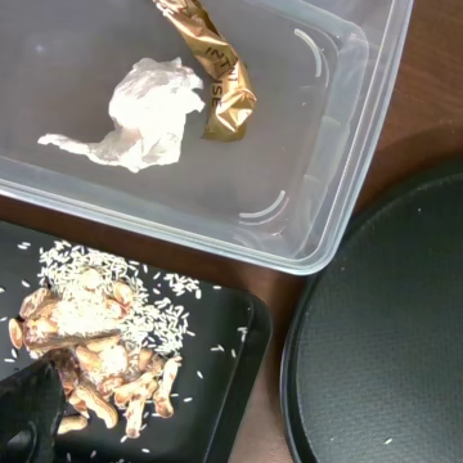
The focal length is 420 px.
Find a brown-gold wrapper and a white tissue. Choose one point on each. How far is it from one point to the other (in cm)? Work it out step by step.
Brown-gold wrapper: pixel (233, 103), depth: about 28.6 cm
White tissue: pixel (153, 102), depth: about 26.1 cm
Offset across the image: about 4.8 cm
Depth offset = 28.6 - 26.1 = 2.5 cm
Straight-line distance = sqrt(offset across the image^2 + depth offset^2) = sqrt(4.8^2 + 2.5^2) = 5.4 cm
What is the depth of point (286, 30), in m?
0.317
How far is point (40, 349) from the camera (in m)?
0.310
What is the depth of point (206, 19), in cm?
28.1
